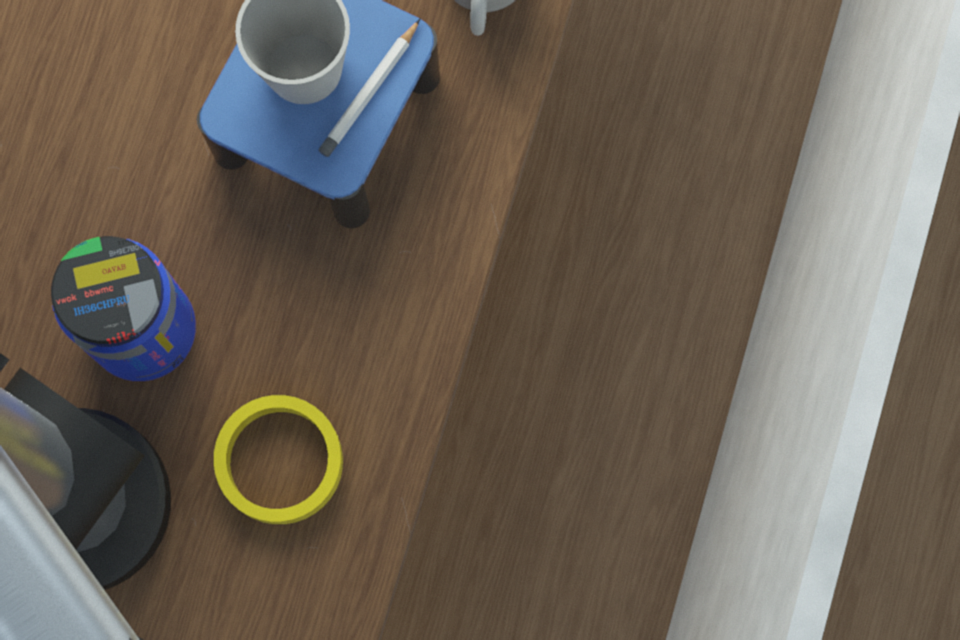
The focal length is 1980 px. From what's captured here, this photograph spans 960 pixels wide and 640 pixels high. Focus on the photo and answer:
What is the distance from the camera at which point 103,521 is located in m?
1.398

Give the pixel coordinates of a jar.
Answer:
(123, 308)

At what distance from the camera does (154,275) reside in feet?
4.487

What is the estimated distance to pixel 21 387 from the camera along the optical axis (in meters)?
1.300

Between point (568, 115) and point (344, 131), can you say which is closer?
point (344, 131)

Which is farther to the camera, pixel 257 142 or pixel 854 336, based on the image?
pixel 257 142

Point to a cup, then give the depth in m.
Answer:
(295, 45), 1.454 m

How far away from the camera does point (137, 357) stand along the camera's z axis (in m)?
1.409

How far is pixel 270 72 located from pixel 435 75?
13.7 centimetres

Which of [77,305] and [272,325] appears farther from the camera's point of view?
[272,325]

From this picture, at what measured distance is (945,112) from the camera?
1245 mm

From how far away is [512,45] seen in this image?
1551 millimetres

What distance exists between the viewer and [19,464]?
46.75 inches

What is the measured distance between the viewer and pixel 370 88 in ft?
4.731

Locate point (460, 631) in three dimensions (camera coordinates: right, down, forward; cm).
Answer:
(-2.1, 33.3, 211.5)

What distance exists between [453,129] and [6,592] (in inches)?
24.99

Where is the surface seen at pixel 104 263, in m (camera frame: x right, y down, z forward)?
(-0.260, -0.039, 1.370)

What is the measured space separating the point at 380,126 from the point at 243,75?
0.108 m

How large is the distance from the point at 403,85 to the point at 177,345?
0.830 feet
